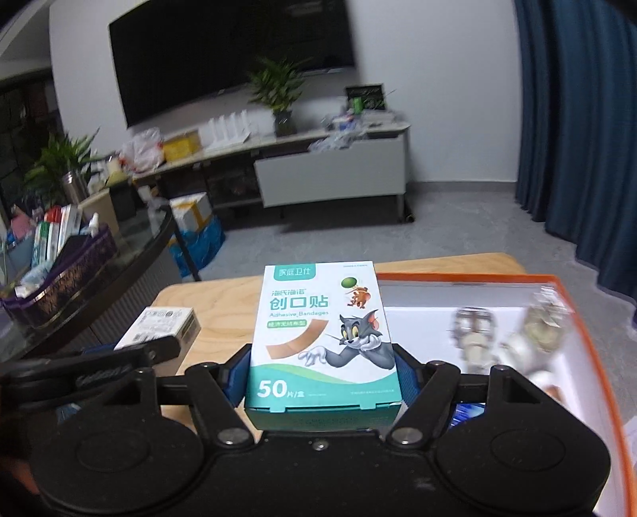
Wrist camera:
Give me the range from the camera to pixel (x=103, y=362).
~0.113 m
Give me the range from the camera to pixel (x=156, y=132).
~1.343 m
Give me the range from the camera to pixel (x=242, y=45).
~1.143 m
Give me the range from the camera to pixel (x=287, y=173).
~1.162 m
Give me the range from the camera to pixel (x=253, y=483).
~0.043 m
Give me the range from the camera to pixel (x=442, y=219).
~1.351 m
